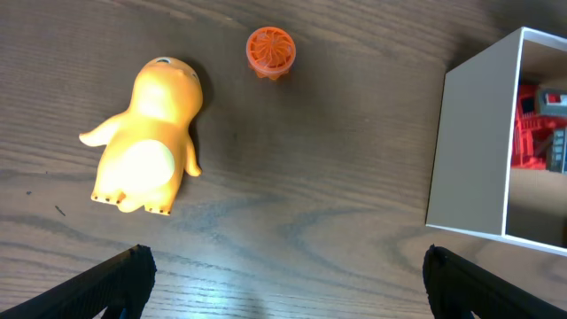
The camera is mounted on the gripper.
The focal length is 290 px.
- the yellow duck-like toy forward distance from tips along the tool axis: 0.14 m
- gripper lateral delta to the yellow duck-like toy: left by 0.11 m
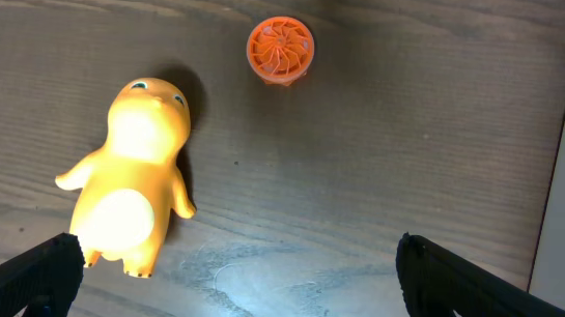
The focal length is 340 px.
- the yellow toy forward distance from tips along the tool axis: 0.12 m
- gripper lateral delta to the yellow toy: left by 0.07 m
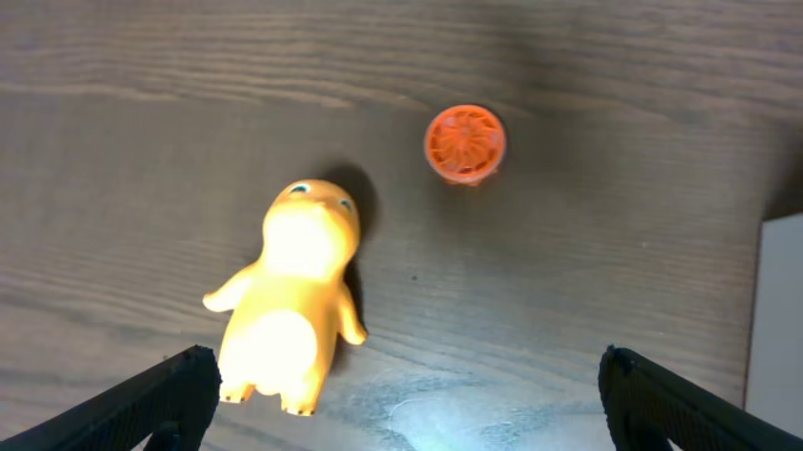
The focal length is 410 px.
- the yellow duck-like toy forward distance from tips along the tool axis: 0.12 m
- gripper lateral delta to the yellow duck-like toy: left by 0.07 m
